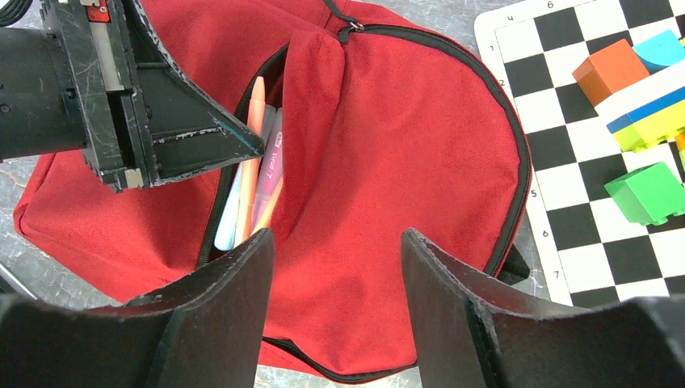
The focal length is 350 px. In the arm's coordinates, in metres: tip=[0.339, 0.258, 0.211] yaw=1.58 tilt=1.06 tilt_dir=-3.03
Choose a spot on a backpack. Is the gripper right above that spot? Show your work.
Backpack: pixel (405, 157)
Going straight down, the gripper lands at: (371, 243)
Error right in the image ≈ 0.031 m
Error up in the image ≈ 0.070 m
Image right, in the arm's axes = (cos(yaw), sin(yaw)) = (cos(1.58), sin(1.58)) = (-0.009, 1.000)
Image up, in the arm's axes = (-sin(yaw), cos(yaw)) = (-1.000, -0.009)
Move = error right · image right + error up · image up = 0.031 · (-0.009, 1.000) + 0.070 · (-1.000, -0.009) = (-0.070, 0.030) m
Target = tip + move = (0.339, 0.258) + (-0.070, 0.030) = (0.269, 0.288) m
Distance to move = √((-0.070)² + 0.030²) = 0.076 m
Lined up (within 0.02 m)? 0.076 ≥ 0.02, so no
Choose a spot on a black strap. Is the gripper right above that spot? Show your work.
Black strap: pixel (514, 272)
Going straight down, the gripper lands at: (371, 243)
Error right in the image ≈ 0.123 m
Error up in the image ≈ -0.026 m
Image right, in the arm's axes = (cos(yaw), sin(yaw)) = (cos(1.58), sin(1.58)) = (-0.009, 1.000)
Image up, in the arm's axes = (-sin(yaw), cos(yaw)) = (-1.000, -0.009)
Move = error right · image right + error up · image up = 0.123 · (-0.009, 1.000) + (-0.026) · (-1.000, -0.009) = (0.025, 0.123) m
Target = tip + move = (0.339, 0.258) + (0.025, 0.123) = (0.364, 0.381) m
Distance to move = √(0.025² + 0.123²) = 0.126 m
Lined up (within 0.02 m)? 0.126 ≥ 0.02, so no
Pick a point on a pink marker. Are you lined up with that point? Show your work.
Pink marker: pixel (272, 162)
Going straight down, the gripper lands at: (371, 243)
Error right in the image ≈ -0.070 m
Error up in the image ≈ 0.062 m
Image right, in the arm's axes = (cos(yaw), sin(yaw)) = (cos(1.58), sin(1.58)) = (-0.009, 1.000)
Image up, in the arm's axes = (-sin(yaw), cos(yaw)) = (-1.000, -0.009)
Move = error right · image right + error up · image up = -0.070 · (-0.009, 1.000) + 0.062 · (-1.000, -0.009) = (-0.061, -0.071) m
Target = tip + move = (0.339, 0.258) + (-0.061, -0.071) = (0.278, 0.187) m
Distance to move = √((-0.061)² + (-0.071)²) = 0.094 m
Lined up (within 0.02 m)? 0.094 ≥ 0.02, so no
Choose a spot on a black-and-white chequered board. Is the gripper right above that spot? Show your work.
Black-and-white chequered board: pixel (612, 260)
Going straight down, the gripper lands at: (371, 243)
Error right in the image ≈ 0.205 m
Error up in the image ≈ -0.016 m
Image right, in the arm's axes = (cos(yaw), sin(yaw)) = (cos(1.58), sin(1.58)) = (-0.009, 1.000)
Image up, in the arm's axes = (-sin(yaw), cos(yaw)) = (-1.000, -0.009)
Move = error right · image right + error up · image up = 0.205 · (-0.009, 1.000) + (-0.016) · (-1.000, -0.009) = (0.014, 0.205) m
Target = tip + move = (0.339, 0.258) + (0.014, 0.205) = (0.353, 0.463) m
Distance to move = √(0.014² + 0.205²) = 0.205 m
Lined up (within 0.02 m)? 0.205 ≥ 0.02, so no
